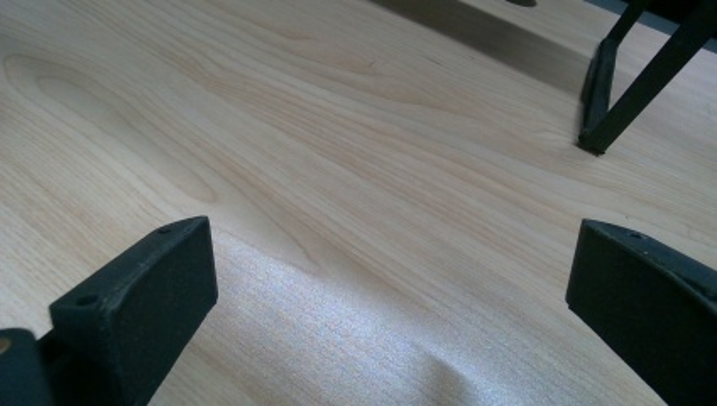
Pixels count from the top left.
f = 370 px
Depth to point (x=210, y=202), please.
19.1 centimetres.
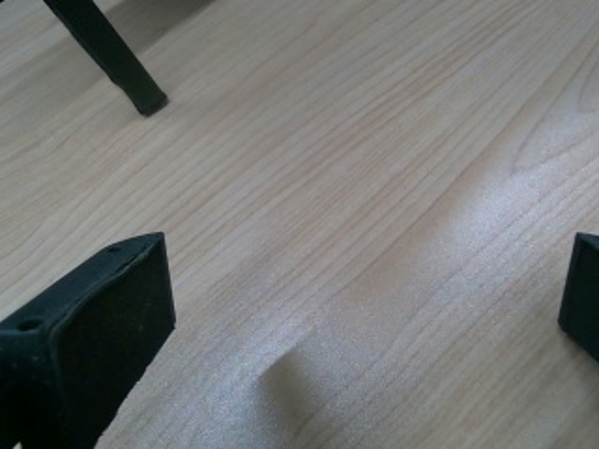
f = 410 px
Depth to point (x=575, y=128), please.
15.8 centimetres.
